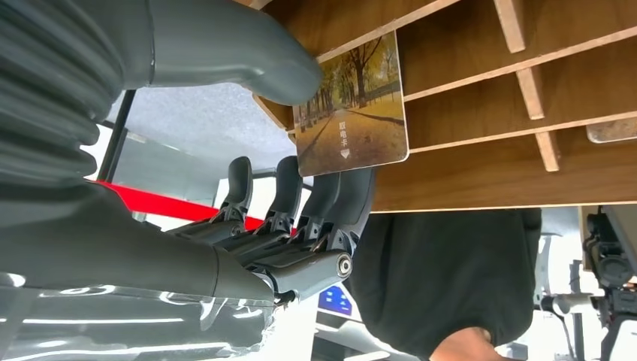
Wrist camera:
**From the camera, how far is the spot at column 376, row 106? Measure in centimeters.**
11.0 centimeters

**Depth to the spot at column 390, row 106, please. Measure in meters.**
0.106 meters

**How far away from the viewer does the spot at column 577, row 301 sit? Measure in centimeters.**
160.8 centimeters

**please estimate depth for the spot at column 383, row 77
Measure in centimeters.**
10.7 centimeters

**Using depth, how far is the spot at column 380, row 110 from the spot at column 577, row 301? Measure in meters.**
2.066 meters

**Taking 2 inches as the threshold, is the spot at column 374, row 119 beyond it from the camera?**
yes

